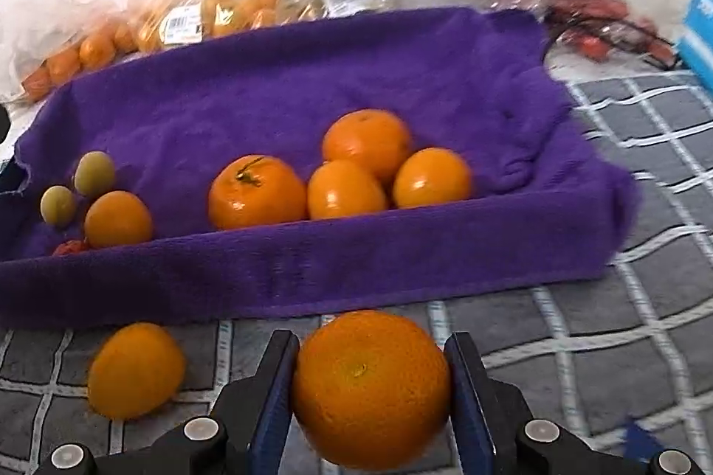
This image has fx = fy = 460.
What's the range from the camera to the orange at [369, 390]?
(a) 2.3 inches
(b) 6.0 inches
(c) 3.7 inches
(c) 3.7 inches
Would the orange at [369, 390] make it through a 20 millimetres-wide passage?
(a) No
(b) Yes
(a) No
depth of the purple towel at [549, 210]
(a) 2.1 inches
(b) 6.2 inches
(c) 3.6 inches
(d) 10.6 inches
(b) 6.2 inches
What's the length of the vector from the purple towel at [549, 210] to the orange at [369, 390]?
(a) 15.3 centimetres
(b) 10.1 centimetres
(b) 10.1 centimetres
